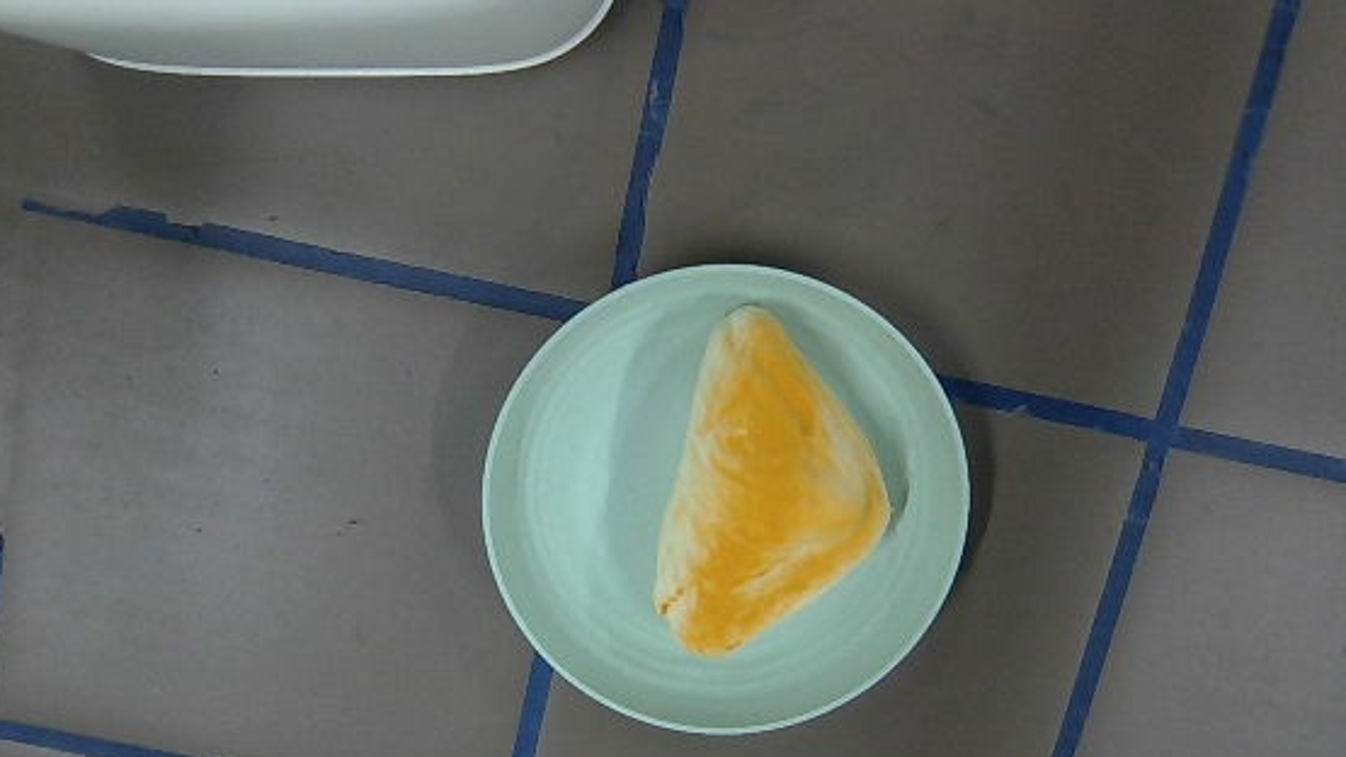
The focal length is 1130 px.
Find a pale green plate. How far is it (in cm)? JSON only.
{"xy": [592, 423], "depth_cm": 46.1}
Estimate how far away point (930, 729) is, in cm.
49.5
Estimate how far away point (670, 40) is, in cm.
44.3
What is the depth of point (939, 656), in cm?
48.8
